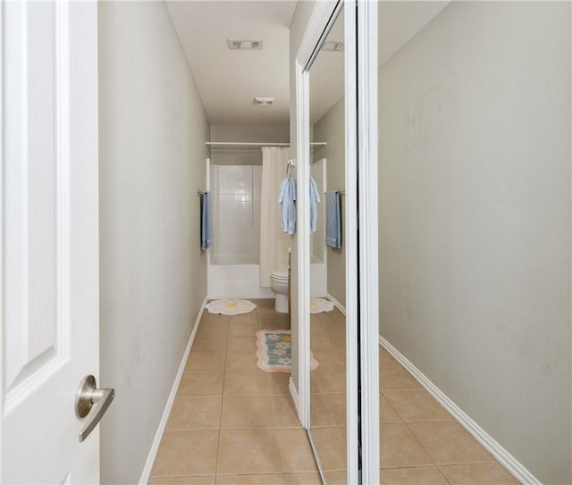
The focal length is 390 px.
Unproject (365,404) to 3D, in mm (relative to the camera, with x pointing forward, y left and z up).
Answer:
(1150, -236, -482)

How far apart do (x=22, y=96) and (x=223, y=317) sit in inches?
159

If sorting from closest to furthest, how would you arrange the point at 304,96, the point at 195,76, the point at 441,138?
the point at 441,138 < the point at 304,96 < the point at 195,76

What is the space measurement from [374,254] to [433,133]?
0.41 meters

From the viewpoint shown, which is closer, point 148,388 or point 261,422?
point 148,388

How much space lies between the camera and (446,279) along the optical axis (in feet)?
2.46

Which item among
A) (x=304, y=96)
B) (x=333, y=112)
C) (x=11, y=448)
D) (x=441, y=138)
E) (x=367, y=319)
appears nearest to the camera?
(x=11, y=448)

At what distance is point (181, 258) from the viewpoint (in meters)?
2.99

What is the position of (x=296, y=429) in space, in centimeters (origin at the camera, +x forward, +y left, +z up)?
(212, -6, -103)

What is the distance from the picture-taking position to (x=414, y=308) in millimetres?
885

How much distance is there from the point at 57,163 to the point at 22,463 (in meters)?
0.41

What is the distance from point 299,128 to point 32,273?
1.81 m

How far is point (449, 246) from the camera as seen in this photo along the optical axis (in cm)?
73

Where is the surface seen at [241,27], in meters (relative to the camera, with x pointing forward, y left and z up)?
(2.66, 0.30, 1.48)

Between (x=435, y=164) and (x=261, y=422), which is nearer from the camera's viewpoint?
(x=435, y=164)

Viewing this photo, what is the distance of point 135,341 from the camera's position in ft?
5.21

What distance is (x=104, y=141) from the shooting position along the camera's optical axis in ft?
4.03

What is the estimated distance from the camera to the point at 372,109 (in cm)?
107

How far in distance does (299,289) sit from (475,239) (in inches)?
61.0

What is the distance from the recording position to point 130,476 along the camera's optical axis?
1490mm

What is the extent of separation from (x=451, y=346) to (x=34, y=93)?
31.7 inches

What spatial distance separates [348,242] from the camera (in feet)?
4.16

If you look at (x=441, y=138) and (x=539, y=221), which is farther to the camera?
(x=441, y=138)
